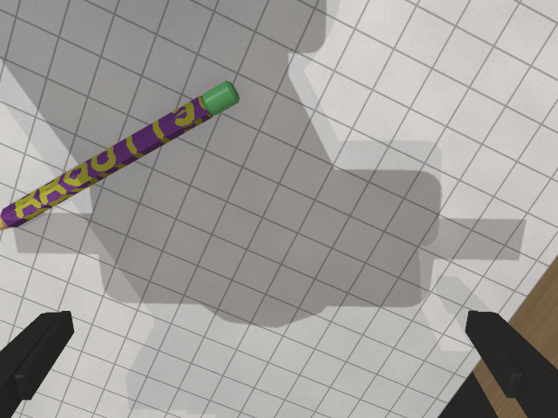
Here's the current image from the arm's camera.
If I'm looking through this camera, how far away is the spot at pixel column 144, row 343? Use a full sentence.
From the lens, the spot at pixel column 144, row 343 is about 19.4 centimetres away.
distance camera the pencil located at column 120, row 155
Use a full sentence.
Relative to the camera, the pencil located at column 120, row 155 sits at a depth of 16.0 centimetres.
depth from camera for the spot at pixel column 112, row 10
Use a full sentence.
In this image, the depth of the spot at pixel column 112, row 10 is roughly 15.2 centimetres.
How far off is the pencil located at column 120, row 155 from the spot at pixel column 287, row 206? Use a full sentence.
The direct distance between the spot at pixel column 287, row 206 and the pencil located at column 120, row 155 works out to 6.1 centimetres.
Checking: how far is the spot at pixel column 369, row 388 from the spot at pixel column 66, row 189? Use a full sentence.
From the spot at pixel column 369, row 388 to the spot at pixel column 66, row 189 it is 14.4 centimetres.
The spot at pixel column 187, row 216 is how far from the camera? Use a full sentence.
The camera is separated from the spot at pixel column 187, row 216 by 17.5 centimetres.
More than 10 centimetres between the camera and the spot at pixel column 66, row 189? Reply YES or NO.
YES
